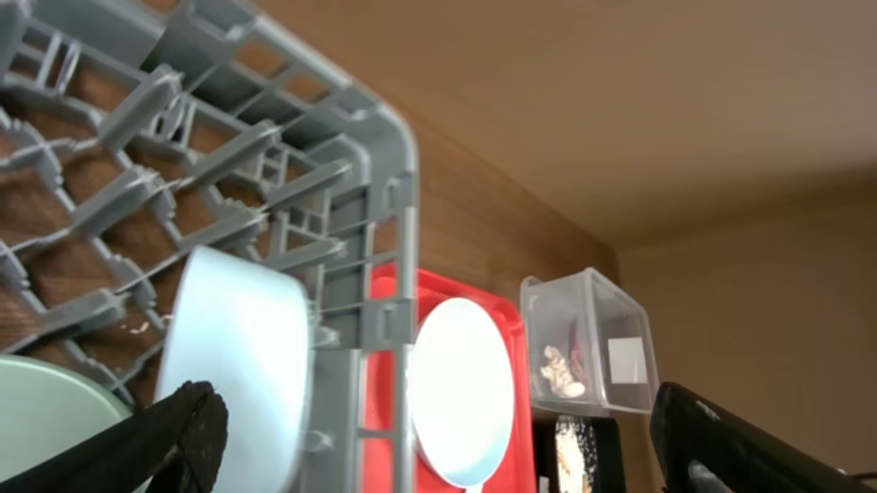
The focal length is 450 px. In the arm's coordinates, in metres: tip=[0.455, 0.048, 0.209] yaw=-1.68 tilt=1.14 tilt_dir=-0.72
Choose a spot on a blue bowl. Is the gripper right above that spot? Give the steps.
Blue bowl: at (235, 370)
Going straight down, the gripper lands at: (100, 413)
Gap right in the picture ~ 0.002 m
Gap up in the picture ~ 0.014 m
Picture right, in the arm's axes = (cos(yaw), sin(yaw)) = (cos(-1.68), sin(-1.68)) = (-0.109, -0.994)
Picture up, in the arm's axes = (-sin(yaw), cos(yaw)) = (0.994, -0.109)
Move = gap right * picture right + gap up * picture up = 0.002 * (-0.109, -0.994) + 0.014 * (0.994, -0.109) = (0.014, -0.004) m
Goal = tip + move = (0.455, 0.048) + (0.014, -0.004) = (0.469, 0.044) m
Distance to move = sqrt(0.014**2 + (-0.004)**2) = 0.015 m
Lined up (within 0.02 m)? 0.015 < 0.02, so yes
